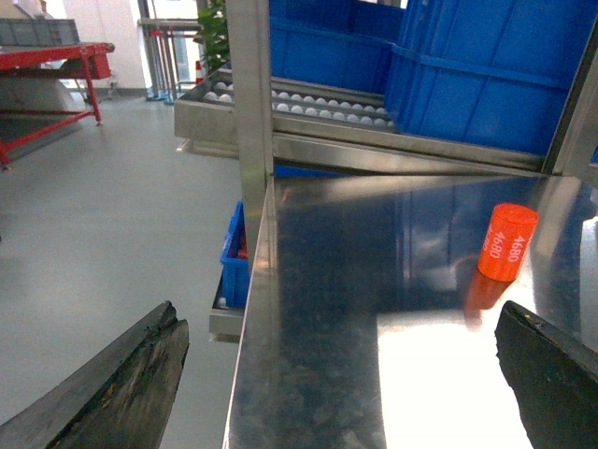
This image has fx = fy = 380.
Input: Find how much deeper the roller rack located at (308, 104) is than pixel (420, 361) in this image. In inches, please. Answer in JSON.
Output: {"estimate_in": 27.0}
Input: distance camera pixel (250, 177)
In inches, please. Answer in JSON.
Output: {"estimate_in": 29.2}
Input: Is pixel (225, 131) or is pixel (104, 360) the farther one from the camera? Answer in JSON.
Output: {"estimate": "pixel (225, 131)"}
